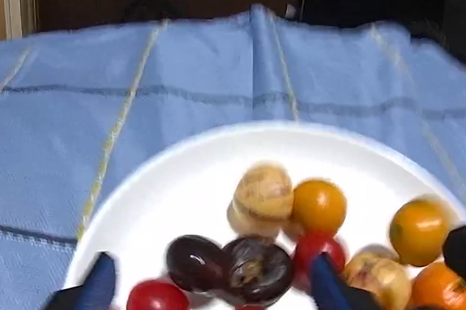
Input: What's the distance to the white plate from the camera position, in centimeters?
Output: 20
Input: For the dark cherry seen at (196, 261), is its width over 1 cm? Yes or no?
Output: Yes.
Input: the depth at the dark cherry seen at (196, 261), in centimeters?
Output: 15
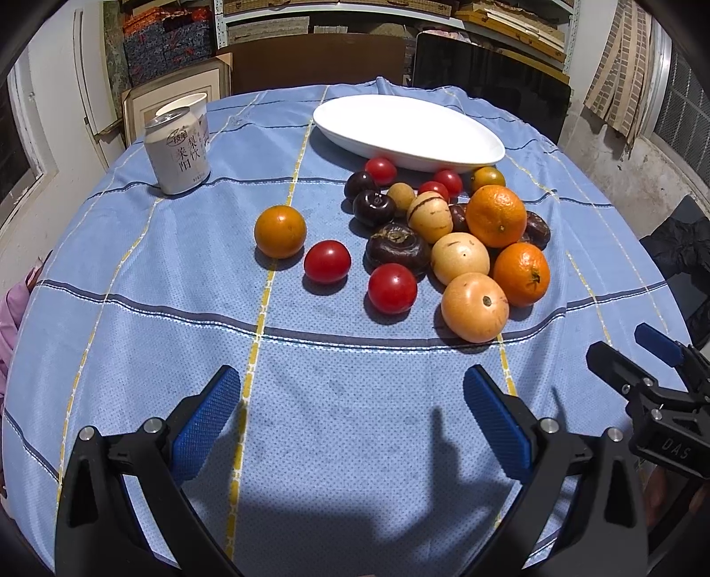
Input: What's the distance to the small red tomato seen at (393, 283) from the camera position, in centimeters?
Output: 16
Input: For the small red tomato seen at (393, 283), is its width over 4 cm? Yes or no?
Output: No.
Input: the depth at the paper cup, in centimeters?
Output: 25
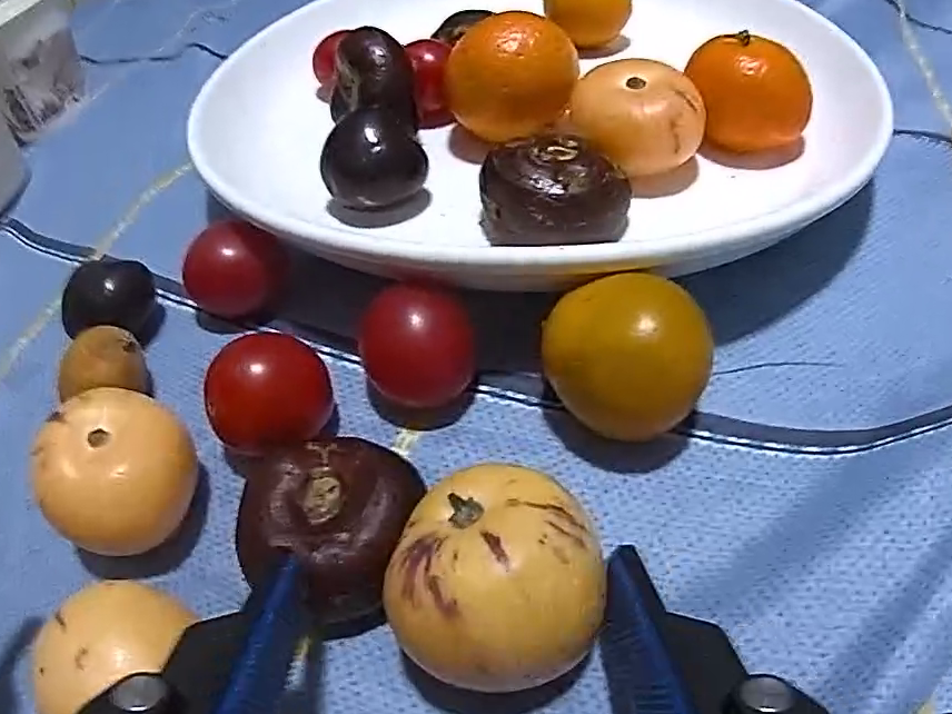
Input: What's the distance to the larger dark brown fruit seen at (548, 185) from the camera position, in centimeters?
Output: 17
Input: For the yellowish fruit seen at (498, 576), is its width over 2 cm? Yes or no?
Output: Yes.
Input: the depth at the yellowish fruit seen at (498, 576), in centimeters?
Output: 10
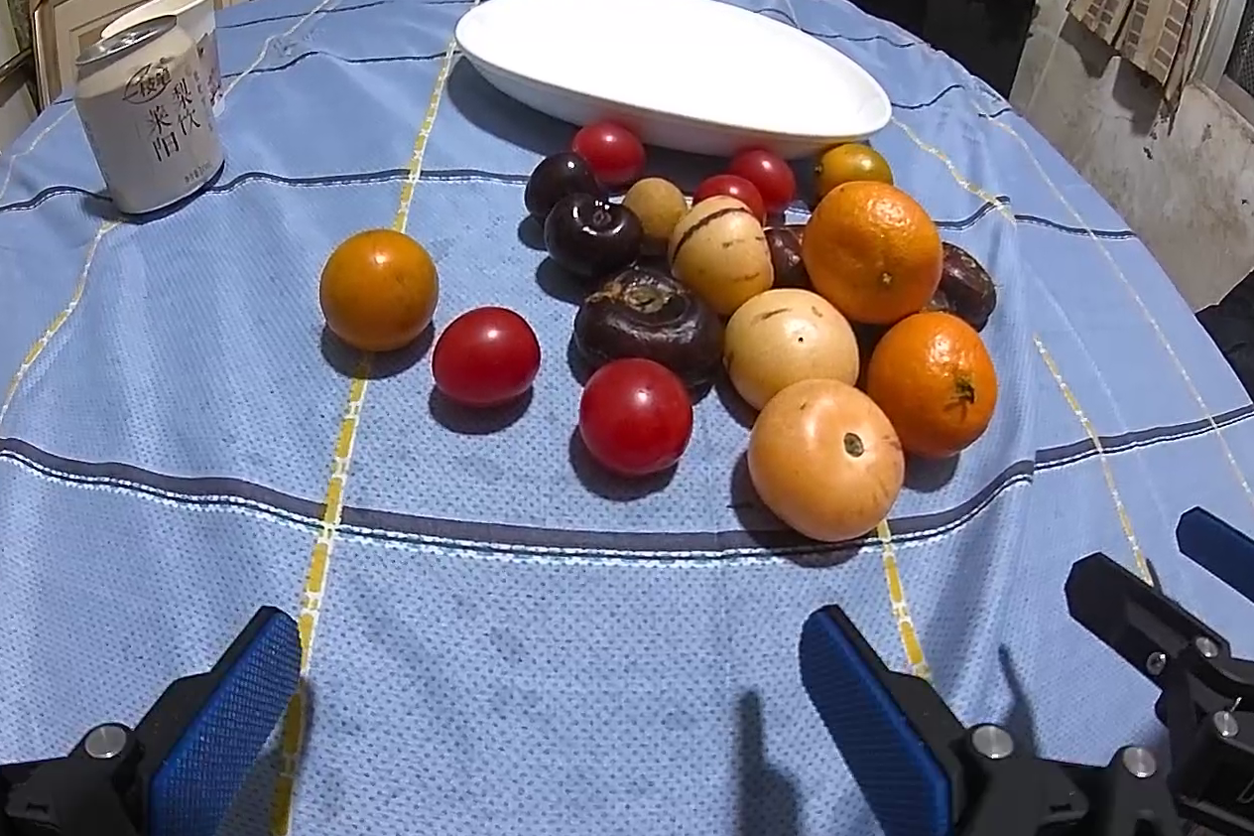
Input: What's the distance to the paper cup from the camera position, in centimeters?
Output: 22
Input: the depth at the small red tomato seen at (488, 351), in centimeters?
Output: 16
